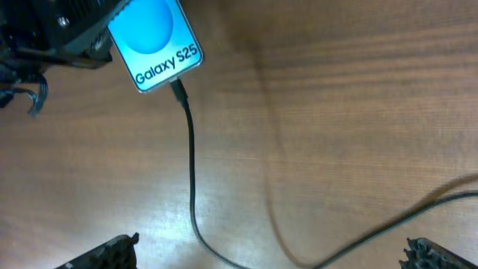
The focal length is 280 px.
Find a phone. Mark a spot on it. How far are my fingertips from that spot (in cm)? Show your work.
Where the fingertips would meet: at (267, 252), depth ≈ 9.5 cm
Phone: at (156, 43), depth ≈ 23.6 cm
Ahead = object depth - fingertip depth = 23.6 - 9.5 = 14.1 cm
Right of the fingertips ≈ -9.6 cm
Down from the fingertips ≈ -12.8 cm
Distance = √(ahead² + right² + down²) = √(14.1² + (-9.6)² + (-12.8)²) = 21.3 cm
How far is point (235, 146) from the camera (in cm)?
29.1
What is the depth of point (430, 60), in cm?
19.9
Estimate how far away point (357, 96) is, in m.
0.226
